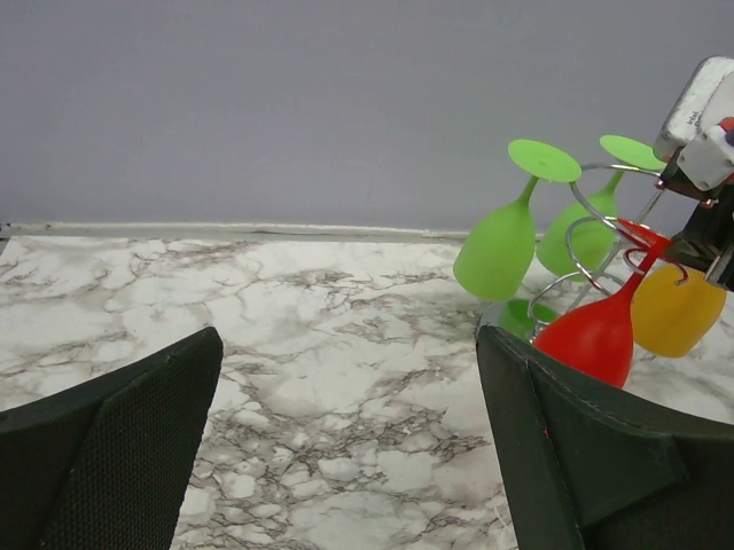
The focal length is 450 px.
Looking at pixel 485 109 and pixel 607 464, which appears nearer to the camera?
pixel 607 464

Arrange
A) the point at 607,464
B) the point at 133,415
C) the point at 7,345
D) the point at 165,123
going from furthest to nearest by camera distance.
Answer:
the point at 165,123 > the point at 7,345 > the point at 133,415 > the point at 607,464

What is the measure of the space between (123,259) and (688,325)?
2.150 ft

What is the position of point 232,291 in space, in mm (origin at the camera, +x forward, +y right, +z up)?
(568, -176, -13)

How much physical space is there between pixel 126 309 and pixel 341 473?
1.017 feet

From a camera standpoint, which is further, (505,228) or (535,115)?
(535,115)

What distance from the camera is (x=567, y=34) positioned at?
1.814 ft

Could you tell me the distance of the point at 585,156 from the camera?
2.281ft

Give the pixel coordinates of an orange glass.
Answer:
[680,309]

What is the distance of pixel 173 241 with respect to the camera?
61.1cm

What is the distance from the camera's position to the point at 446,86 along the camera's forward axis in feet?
1.883

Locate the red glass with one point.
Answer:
(591, 332)

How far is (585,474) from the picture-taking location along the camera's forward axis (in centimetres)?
7.8

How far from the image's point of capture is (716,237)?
219 mm

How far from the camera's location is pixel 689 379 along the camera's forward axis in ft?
1.966

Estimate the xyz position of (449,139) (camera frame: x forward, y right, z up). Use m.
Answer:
(0.629, 0.109, 0.199)

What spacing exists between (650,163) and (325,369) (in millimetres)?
425

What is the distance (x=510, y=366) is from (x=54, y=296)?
0.566 metres

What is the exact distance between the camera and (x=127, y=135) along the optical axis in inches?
21.43
